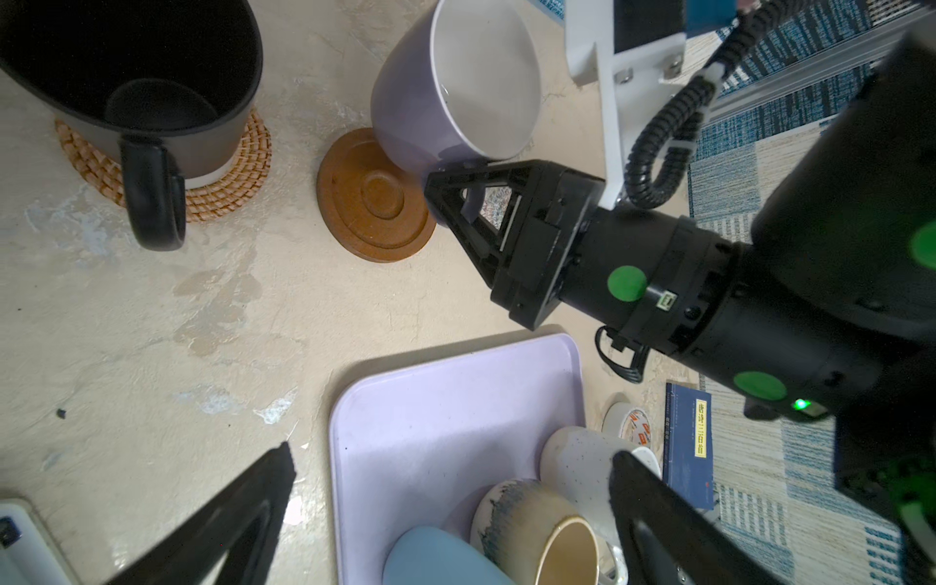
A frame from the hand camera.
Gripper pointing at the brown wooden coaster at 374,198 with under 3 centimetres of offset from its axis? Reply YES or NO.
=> NO.
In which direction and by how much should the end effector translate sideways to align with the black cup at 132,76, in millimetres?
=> Left 187 millimetres.
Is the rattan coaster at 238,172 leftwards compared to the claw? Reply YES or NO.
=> YES.
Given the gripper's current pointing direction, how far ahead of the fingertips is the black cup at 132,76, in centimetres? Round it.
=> Approximately 17 centimetres.
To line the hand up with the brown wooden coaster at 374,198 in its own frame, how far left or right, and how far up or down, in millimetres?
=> Left 61 millimetres, up 22 millimetres.
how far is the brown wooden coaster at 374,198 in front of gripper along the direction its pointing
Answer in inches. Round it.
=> Approximately 9 inches.
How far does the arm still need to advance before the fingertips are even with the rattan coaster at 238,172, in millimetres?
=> Approximately 178 millimetres.
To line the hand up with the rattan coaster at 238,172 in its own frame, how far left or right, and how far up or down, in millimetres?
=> Left 145 millimetres, up 49 millimetres.
